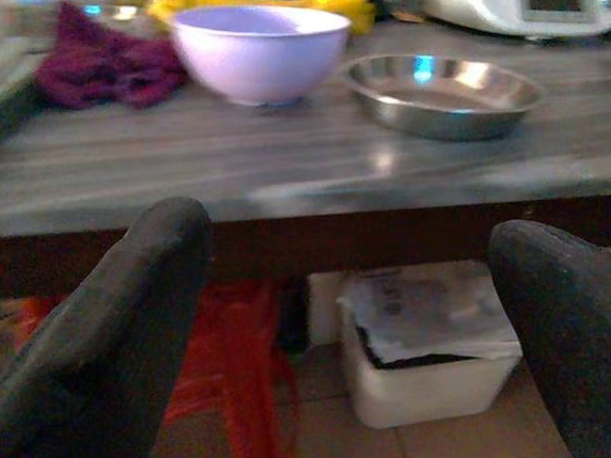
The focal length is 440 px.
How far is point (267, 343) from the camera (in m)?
0.563
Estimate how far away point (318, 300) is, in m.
0.927
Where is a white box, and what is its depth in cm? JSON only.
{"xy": [389, 398], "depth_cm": 83.3}
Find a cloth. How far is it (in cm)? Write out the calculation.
Pixel: (97, 63)
Edges: (52, 49), (171, 93)
Span in the image = √((171 − 52)² + (93 − 49)²) = 127 px
Real span ≈ 10.3 cm
Depth = focal length × real span ÷ span in the image = 440 × 10.3 ÷ 127 = 35.7 cm
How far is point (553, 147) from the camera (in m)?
0.312
